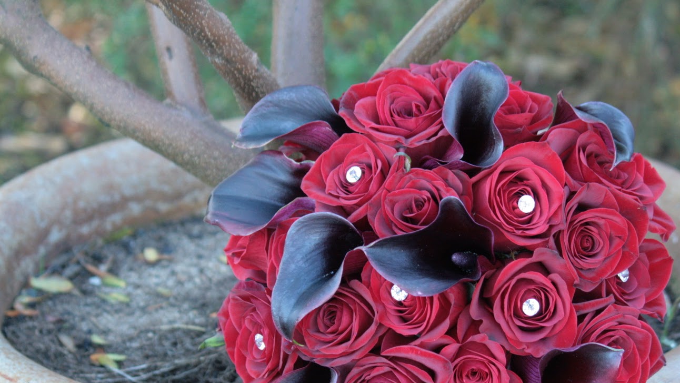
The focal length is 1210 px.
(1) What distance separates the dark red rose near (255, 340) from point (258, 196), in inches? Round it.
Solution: I'd say 3in.
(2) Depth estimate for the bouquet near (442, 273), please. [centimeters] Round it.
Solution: 62cm or so.
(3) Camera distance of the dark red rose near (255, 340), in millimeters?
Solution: Maybe 666mm.
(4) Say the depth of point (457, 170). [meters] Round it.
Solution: Roughly 0.65m from the viewpoint.
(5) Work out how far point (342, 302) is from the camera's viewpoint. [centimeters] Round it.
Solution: Depth: 63cm.
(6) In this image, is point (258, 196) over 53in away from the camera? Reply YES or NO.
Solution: NO
